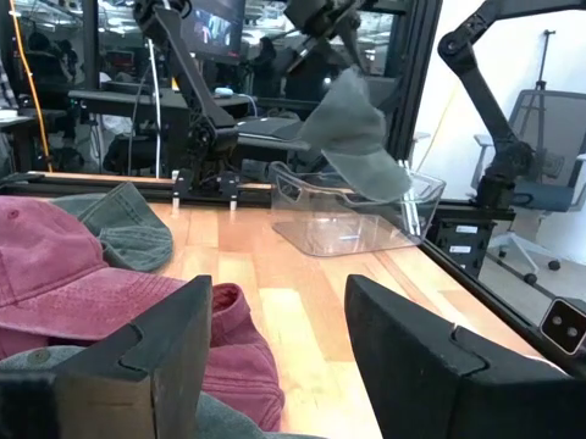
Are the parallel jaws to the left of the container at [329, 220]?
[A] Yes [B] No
A
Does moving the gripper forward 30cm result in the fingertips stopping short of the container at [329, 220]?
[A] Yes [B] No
A
